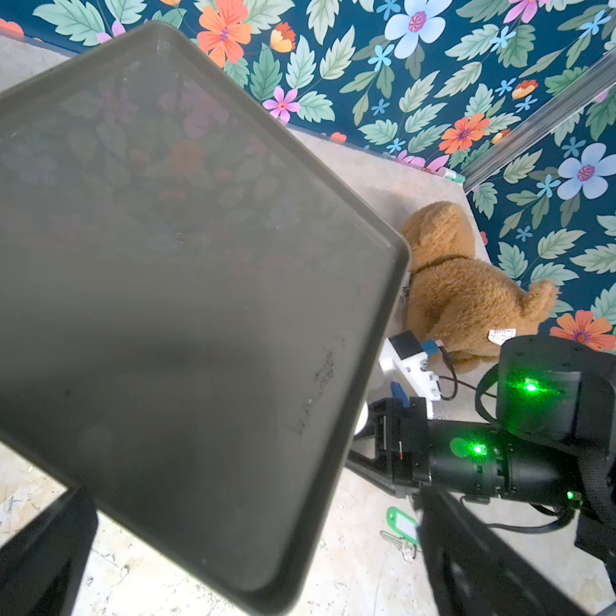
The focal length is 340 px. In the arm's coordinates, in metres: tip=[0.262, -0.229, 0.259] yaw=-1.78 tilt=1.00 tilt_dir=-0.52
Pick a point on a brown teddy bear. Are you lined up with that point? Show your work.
Brown teddy bear: pixel (467, 302)
Going straight down, the gripper lands at: (217, 501)
Offset right in the picture ≈ 0.340 m
Offset up in the picture ≈ 0.198 m
Picture right, in the arm's axes = (cos(yaw), sin(yaw)) = (cos(-1.78), sin(-1.78)) = (-0.208, -0.978)
Picture up, in the arm's axes = (-sin(yaw), cos(yaw)) = (0.978, -0.208)
Move = offset right × picture right + offset up × picture up = 0.340 × (-0.208, -0.978) + 0.198 × (0.978, -0.208) = (0.123, -0.374) m
Goal = tip + move = (0.262, -0.229) + (0.123, -0.374) = (0.385, -0.603) m
Length of the move = √(0.123² + (-0.374)²) = 0.394 m
Lined up (within 0.02 m)? 0.394 ≥ 0.02, so no
